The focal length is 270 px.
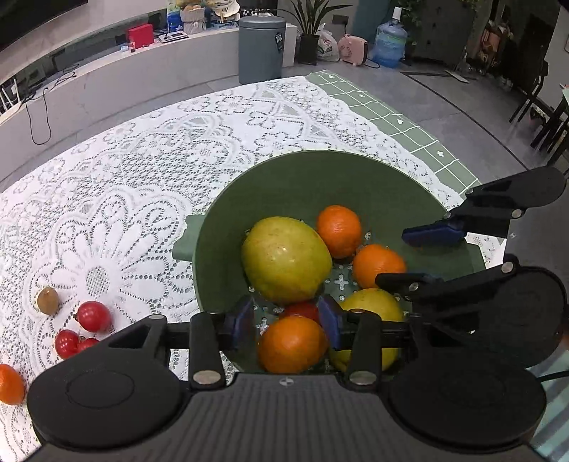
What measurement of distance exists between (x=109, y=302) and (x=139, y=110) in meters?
1.339

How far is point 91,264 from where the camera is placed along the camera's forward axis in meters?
0.223

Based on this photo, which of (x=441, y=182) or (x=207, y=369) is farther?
(x=441, y=182)

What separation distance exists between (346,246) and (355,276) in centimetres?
2.7

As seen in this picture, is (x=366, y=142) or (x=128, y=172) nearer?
(x=128, y=172)

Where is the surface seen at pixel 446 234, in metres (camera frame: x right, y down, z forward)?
(0.118, -0.003, 0.169)

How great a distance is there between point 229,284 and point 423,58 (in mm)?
2975

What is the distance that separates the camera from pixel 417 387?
0.052 meters

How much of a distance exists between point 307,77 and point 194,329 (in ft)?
1.825

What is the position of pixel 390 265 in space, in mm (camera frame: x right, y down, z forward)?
(84, 22, 201)

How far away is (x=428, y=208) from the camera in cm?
20.2

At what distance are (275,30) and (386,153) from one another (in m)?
1.153

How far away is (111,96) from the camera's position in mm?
1019

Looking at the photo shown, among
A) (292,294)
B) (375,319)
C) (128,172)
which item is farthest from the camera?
(128,172)

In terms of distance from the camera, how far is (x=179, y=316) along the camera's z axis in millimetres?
209

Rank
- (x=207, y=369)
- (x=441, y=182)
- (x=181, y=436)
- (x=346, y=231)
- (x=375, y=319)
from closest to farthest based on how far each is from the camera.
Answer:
(x=181, y=436) < (x=207, y=369) < (x=375, y=319) < (x=346, y=231) < (x=441, y=182)

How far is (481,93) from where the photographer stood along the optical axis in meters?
2.010

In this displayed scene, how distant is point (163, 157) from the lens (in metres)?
0.318

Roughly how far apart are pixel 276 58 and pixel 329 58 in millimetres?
684

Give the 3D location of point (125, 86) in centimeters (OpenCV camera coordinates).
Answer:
(-83.9, -79.0, 102.9)

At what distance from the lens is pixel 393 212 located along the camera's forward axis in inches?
9.06

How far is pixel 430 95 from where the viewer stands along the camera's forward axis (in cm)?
157.4

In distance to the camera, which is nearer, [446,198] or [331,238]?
[331,238]
